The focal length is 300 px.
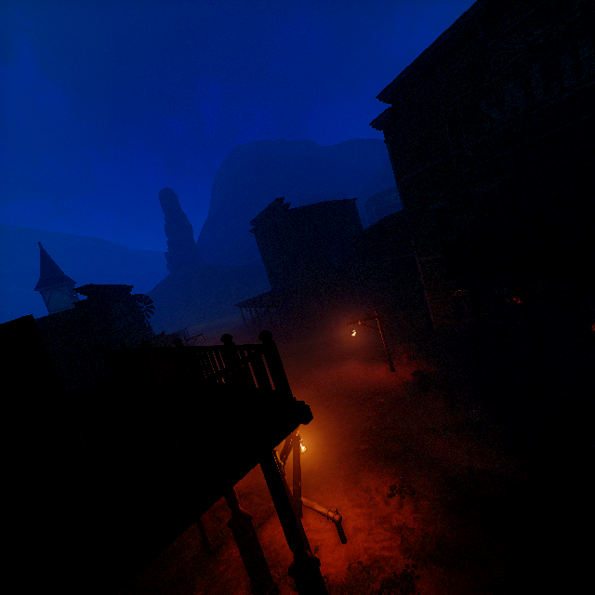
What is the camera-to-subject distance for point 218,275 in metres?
75.2

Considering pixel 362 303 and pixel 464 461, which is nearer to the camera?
pixel 464 461

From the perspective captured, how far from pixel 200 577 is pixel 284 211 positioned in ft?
84.6

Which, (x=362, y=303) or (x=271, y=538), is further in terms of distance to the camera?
(x=362, y=303)

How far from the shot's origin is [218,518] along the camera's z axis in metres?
8.23

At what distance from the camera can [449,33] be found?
1044cm

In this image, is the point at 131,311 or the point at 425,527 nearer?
the point at 425,527

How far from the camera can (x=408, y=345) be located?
17.9 metres

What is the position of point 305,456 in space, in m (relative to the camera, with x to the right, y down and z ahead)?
(0.29, 5.74, 10.78)

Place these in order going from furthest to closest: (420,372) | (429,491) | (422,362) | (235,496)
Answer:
(422,362)
(420,372)
(429,491)
(235,496)

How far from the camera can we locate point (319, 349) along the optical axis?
885 inches

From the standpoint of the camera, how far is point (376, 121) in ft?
46.8

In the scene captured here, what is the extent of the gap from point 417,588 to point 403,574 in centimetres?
32

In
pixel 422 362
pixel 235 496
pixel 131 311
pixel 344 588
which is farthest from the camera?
pixel 131 311

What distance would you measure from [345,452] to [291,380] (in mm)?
8003

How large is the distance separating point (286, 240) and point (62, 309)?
34.5m

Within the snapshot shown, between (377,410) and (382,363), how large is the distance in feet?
14.9

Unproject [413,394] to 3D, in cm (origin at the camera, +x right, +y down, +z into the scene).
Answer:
(485, 407, 1247)

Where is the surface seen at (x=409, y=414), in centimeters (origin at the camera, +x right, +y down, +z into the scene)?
(427, 444, 1133)

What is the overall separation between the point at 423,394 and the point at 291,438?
7829mm

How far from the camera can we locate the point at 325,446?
431 inches

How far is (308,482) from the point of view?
944 centimetres

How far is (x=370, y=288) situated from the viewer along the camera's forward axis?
78.1ft
